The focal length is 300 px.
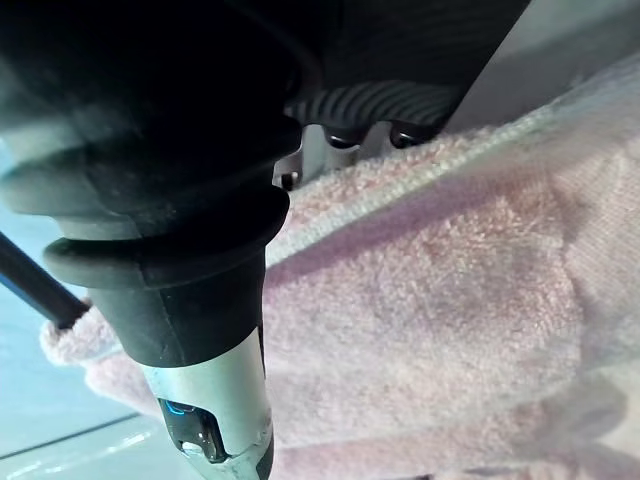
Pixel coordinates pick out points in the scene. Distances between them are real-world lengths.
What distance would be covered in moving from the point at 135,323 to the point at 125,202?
27 millimetres

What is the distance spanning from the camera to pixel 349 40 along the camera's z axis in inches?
1.96

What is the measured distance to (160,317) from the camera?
6.0 centimetres

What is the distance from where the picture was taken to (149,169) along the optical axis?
45 millimetres

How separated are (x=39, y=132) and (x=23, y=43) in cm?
1.1

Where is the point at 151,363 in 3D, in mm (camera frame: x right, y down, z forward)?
(-34, 24, 66)

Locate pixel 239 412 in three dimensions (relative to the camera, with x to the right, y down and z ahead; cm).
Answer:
(-1.9, 4.1, 8.0)

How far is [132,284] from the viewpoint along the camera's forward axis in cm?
5.4

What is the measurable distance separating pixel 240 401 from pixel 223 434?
0.037ft

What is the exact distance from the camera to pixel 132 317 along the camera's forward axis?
6.1cm

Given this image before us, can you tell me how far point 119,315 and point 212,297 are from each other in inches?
0.78

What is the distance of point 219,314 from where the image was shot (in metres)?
0.061

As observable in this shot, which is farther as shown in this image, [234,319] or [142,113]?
[234,319]

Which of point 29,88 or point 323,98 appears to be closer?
point 29,88

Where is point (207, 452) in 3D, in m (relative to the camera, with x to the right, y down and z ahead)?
(-0.028, 0.053, 0.082)

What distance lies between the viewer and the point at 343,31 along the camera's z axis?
0.155ft

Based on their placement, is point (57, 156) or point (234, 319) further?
point (234, 319)

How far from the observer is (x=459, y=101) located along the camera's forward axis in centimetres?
7.8

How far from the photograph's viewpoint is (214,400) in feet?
0.241
